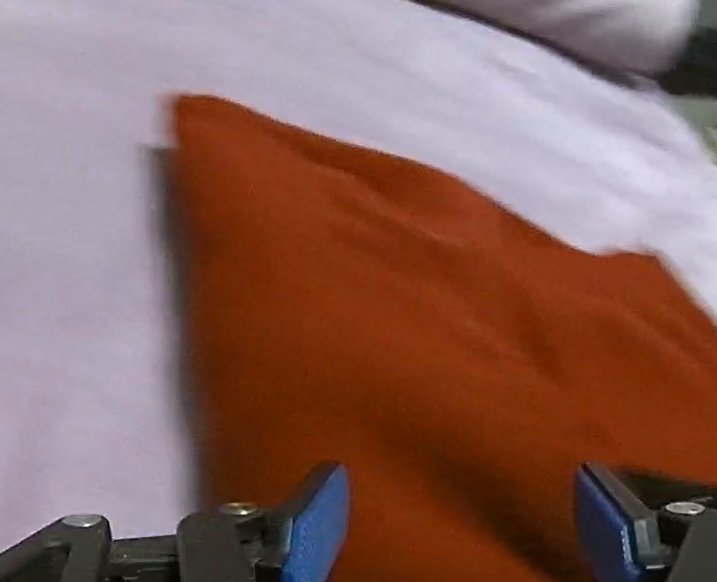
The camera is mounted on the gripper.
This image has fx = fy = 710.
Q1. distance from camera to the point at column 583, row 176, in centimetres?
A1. Depth: 55.5 centimetres.

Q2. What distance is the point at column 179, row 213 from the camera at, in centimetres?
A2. Maybe 31.0 centimetres.

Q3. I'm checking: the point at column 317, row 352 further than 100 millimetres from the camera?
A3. Yes.

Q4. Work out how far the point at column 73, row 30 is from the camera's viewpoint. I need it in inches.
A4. Roughly 15.2 inches.

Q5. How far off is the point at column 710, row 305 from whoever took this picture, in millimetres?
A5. The point at column 710, row 305 sits about 479 millimetres away.

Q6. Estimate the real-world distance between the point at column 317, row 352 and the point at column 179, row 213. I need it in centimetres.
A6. Best guess: 12.1 centimetres.

